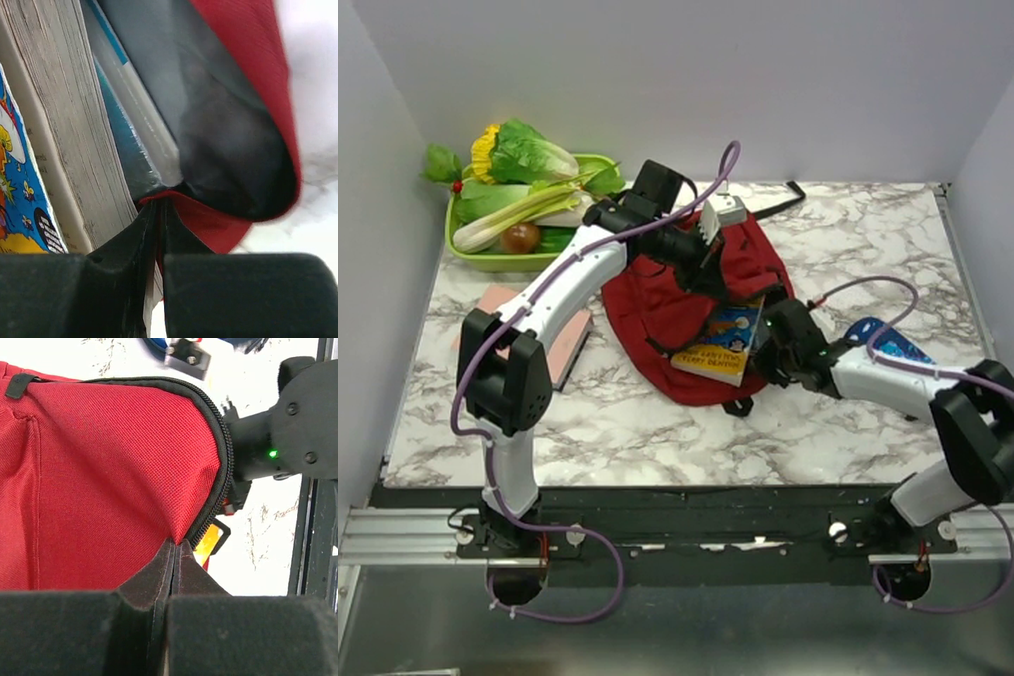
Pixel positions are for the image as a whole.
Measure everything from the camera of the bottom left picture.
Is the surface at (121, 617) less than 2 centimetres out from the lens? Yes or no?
no
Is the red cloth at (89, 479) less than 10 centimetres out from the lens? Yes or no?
no
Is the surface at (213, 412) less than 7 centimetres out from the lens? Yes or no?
no
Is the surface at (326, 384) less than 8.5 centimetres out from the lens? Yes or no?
no
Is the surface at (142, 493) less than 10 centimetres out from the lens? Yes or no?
no
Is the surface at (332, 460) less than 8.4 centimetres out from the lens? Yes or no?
no
